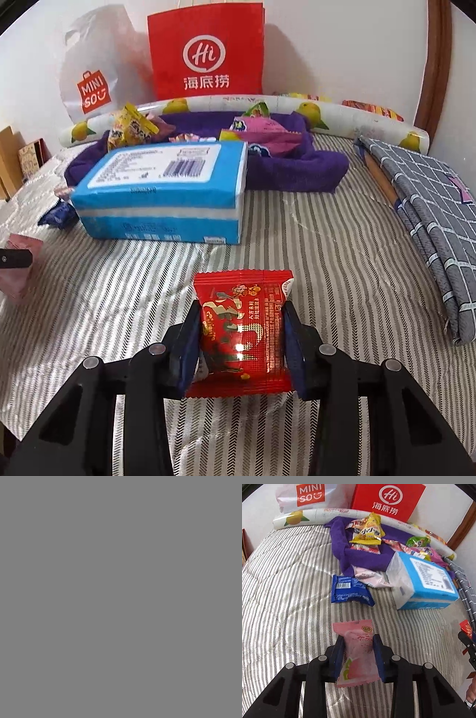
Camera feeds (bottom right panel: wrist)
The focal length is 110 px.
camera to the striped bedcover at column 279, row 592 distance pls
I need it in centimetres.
14.6
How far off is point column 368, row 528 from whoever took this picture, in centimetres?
18.7
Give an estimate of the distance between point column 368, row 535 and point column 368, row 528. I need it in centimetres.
1.7
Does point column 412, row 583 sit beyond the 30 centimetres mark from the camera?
nope
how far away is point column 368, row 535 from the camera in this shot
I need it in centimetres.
19.0
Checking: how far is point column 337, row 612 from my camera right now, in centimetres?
15.3
